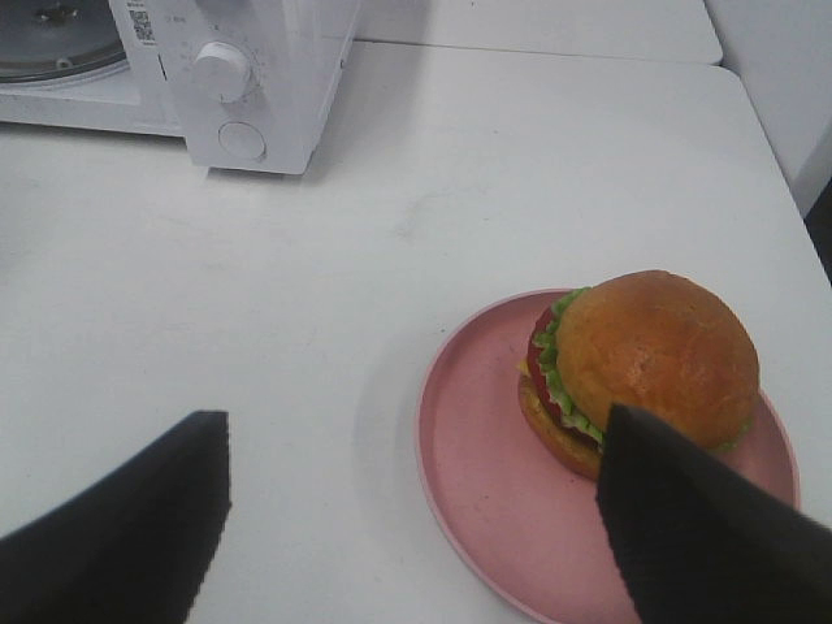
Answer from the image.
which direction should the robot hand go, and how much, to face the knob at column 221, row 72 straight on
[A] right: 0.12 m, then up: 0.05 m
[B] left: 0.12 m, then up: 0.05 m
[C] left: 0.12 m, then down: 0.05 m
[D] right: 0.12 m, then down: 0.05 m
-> [B] left: 0.12 m, then up: 0.05 m
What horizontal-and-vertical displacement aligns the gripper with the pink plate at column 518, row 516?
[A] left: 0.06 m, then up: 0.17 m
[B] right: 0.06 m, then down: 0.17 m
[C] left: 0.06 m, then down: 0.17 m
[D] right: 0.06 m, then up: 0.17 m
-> [B] right: 0.06 m, then down: 0.17 m
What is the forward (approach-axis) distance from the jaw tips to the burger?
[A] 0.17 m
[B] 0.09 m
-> [A] 0.17 m
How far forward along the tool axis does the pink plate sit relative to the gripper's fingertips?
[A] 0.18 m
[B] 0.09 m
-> [A] 0.18 m
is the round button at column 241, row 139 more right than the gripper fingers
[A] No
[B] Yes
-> [A] No
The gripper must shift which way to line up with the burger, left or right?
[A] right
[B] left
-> [A] right
